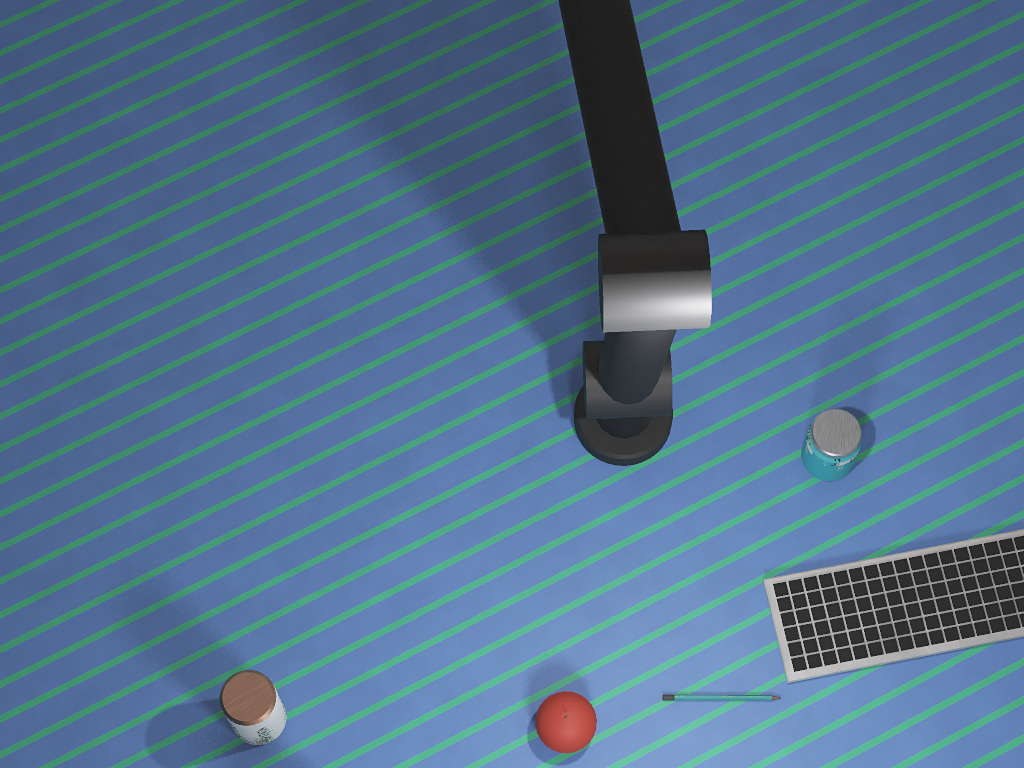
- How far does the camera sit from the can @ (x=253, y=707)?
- 2.66 m
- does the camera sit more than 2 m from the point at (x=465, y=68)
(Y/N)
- Y
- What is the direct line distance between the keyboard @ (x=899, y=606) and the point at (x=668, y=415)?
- 0.37 m
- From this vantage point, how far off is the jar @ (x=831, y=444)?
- 2.79 m
